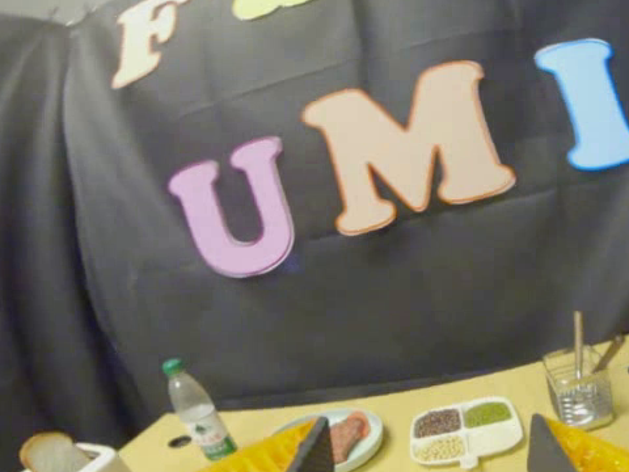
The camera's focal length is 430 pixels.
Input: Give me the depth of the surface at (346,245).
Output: It's 0.904m away.
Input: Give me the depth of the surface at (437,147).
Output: It's 0.824m away.
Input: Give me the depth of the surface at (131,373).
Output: It's 1.063m away.
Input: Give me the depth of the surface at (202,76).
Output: It's 0.993m away.
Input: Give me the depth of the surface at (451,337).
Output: It's 0.847m away.
